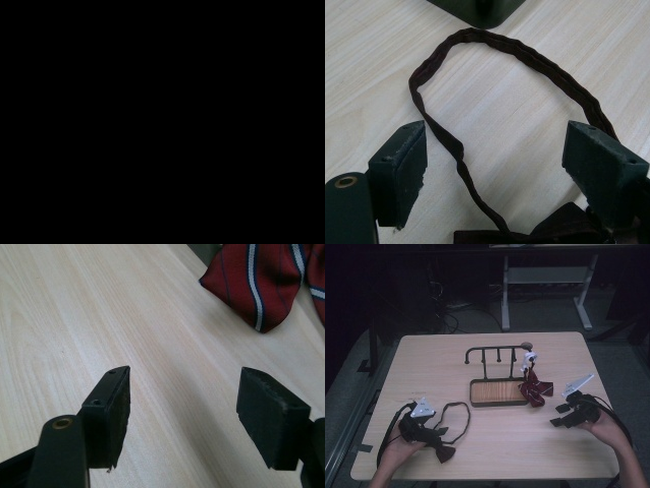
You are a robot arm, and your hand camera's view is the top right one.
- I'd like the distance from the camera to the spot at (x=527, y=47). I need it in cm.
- 17.6 cm
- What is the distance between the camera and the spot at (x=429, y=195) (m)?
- 0.135 m
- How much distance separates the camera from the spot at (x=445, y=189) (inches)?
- 5.4 in
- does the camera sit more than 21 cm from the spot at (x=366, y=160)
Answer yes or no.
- no
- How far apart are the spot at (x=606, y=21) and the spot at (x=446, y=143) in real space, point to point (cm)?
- 17.0 cm
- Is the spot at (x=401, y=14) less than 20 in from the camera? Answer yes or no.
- yes
